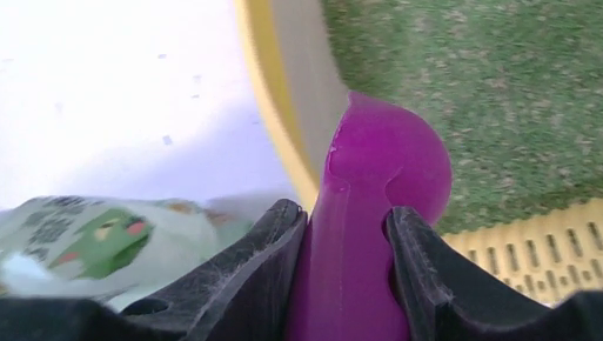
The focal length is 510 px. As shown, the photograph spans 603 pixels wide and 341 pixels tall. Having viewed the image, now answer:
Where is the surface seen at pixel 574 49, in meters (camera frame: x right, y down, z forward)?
(0.185, -0.081, 0.322)

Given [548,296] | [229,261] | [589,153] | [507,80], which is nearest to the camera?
[229,261]

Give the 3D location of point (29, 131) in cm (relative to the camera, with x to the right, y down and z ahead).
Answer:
(-36.3, -5.4, 71.8)

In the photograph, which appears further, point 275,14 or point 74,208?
point 275,14

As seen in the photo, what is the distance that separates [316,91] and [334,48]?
0.158ft

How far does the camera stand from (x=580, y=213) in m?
0.279

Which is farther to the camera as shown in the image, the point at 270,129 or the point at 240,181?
the point at 240,181

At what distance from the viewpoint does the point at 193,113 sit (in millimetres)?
550

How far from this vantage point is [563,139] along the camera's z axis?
32.6 centimetres

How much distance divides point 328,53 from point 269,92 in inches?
5.27

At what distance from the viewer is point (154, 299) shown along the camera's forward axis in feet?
0.259

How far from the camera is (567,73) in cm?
32.3

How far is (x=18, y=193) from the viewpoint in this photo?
28.90 inches

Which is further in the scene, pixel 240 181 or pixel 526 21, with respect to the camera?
pixel 240 181

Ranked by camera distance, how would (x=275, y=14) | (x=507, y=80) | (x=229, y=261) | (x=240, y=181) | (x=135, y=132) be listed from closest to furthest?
(x=229, y=261), (x=507, y=80), (x=275, y=14), (x=240, y=181), (x=135, y=132)

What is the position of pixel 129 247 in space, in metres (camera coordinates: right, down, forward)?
(-0.103, 0.046, 0.322)

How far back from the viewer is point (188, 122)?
0.555 metres

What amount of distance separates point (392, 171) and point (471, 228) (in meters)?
0.231

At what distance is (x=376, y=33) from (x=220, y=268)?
1.157ft

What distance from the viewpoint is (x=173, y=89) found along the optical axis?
0.566m

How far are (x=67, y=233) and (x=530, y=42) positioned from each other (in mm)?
327

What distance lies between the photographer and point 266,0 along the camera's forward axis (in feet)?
1.155

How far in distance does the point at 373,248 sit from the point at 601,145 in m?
0.269
